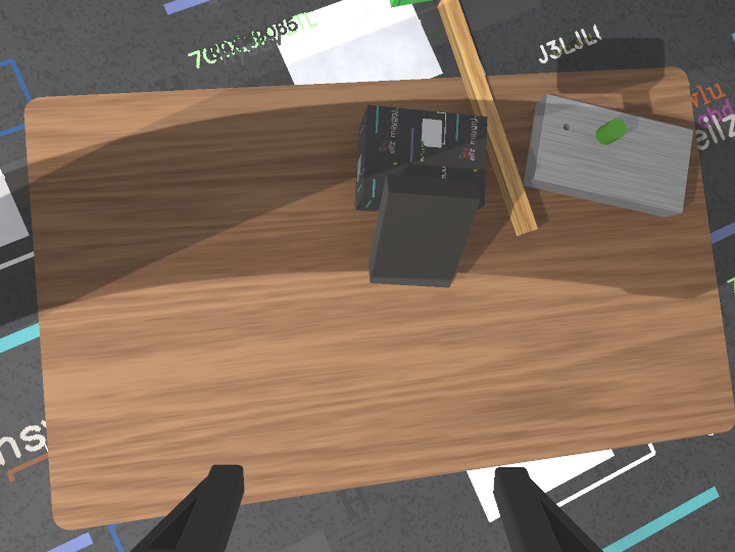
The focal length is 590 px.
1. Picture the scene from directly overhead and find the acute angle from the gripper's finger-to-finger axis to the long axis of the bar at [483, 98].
71 degrees
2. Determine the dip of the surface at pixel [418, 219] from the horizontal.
51 degrees
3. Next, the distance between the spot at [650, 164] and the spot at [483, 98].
13.9 cm
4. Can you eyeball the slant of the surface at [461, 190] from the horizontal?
39 degrees
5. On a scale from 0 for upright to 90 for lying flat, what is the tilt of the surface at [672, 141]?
90 degrees
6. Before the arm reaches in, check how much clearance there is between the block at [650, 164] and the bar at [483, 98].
0.6 cm
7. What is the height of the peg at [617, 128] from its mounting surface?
1.6 cm
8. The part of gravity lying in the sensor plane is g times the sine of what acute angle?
9 degrees
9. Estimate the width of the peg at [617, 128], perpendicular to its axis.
1.5 cm
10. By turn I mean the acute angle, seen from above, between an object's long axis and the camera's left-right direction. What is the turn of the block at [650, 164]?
10 degrees
